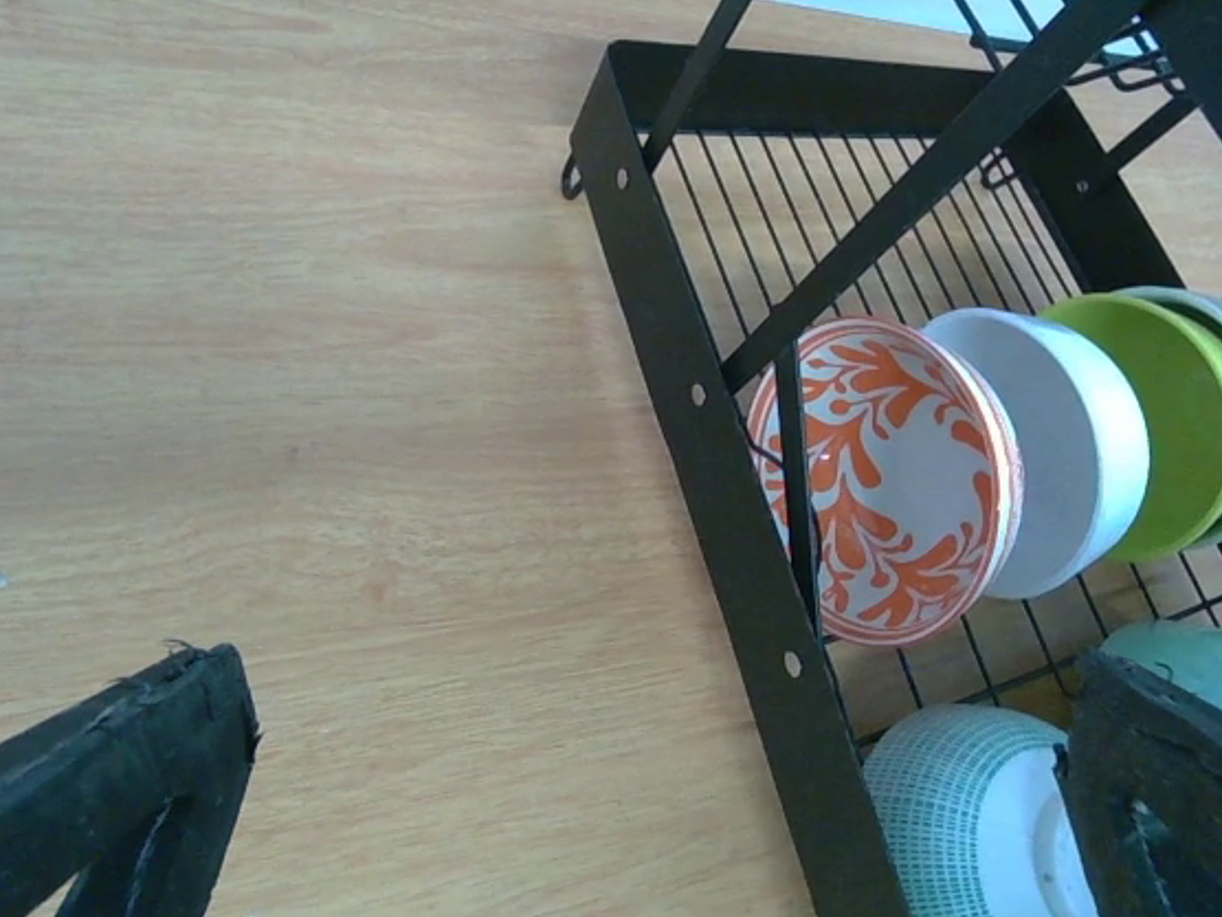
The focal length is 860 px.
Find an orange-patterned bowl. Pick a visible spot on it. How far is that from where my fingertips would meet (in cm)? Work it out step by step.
Where the fingertips would meet: at (651, 703), depth: about 9.5 cm
Orange-patterned bowl: at (913, 454), depth: about 33.3 cm
Ahead = object depth - fingertip depth = 33.3 - 9.5 = 23.8 cm
Right of the fingertips: about 10.3 cm
Down from the fingertips: about -1.2 cm
Distance = sqrt(ahead^2 + right^2 + down^2) = sqrt(23.8^2 + 10.3^2 + (-1.2)^2) = 26.0 cm
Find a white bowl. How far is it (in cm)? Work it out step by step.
Position in the image: (1064, 394)
Edges: (1019, 315), (1080, 567)
Size in pixels = sqrt((1080 - 1019)^2 + (567 - 315)^2) = 259 px
Physical size: about 9.0 cm
Depth = focal length * physical size / size in pixels = 860 * 9.0 / 259 = 29.9 cm
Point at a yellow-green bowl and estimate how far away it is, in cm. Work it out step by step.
Position in the image: (1187, 377)
Edges: (1137, 299), (1199, 538)
Size in pixels = sqrt((1199 - 1137)^2 + (538 - 299)^2) = 247 px
Physical size: about 9.5 cm
Depth = focal length * physical size / size in pixels = 860 * 9.5 / 247 = 33.1 cm
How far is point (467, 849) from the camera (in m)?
0.267
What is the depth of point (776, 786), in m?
0.285
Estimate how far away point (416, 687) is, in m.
0.283
